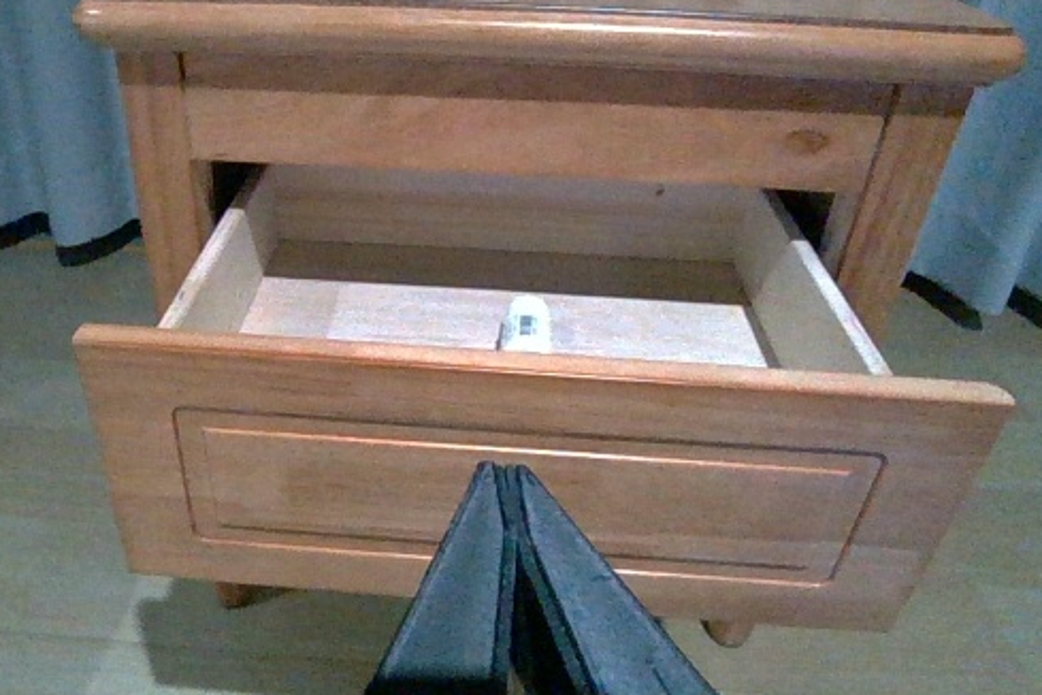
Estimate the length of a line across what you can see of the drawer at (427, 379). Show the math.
Real size ≈ 36.2 cm
Endpoints: (80, 354), (1001, 423)
Apparent size = √((1001 − 80)² + (423 − 354)²) = 924 px
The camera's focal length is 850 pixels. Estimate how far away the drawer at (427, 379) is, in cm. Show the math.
Depth = focal length × real size / apparent size = 850 × 36.2 / 924 = 33.3 cm
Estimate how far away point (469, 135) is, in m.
0.453
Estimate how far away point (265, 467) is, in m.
0.366
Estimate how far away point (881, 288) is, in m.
0.480
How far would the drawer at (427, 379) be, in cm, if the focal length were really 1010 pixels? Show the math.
Depth = focal length × real size / apparent size = 1010 × 36.2 / 924 = 39.6 cm
